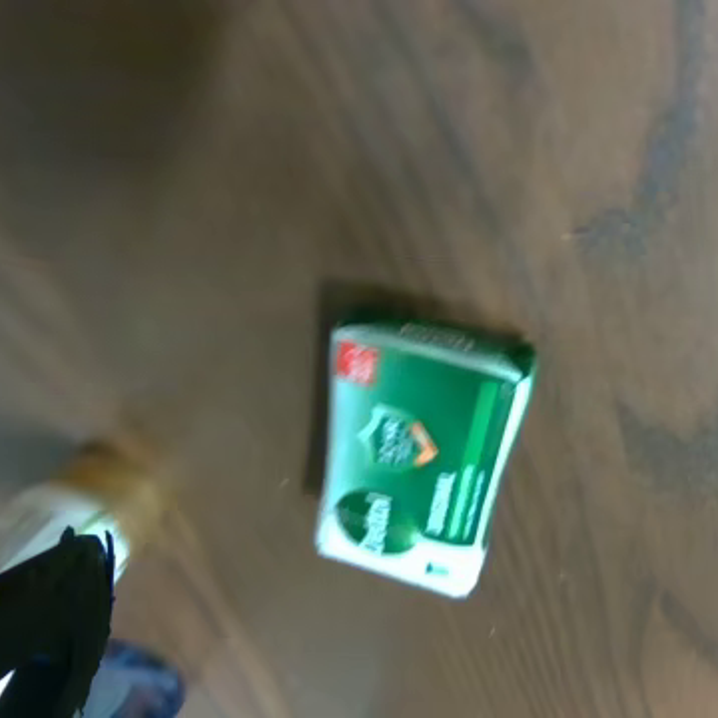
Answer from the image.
Prompt: If the hand keeps moving straight where it points, how far until the fingertips are level with the green soap packet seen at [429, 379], in cm? Leave out the unit.
Response: 8.5

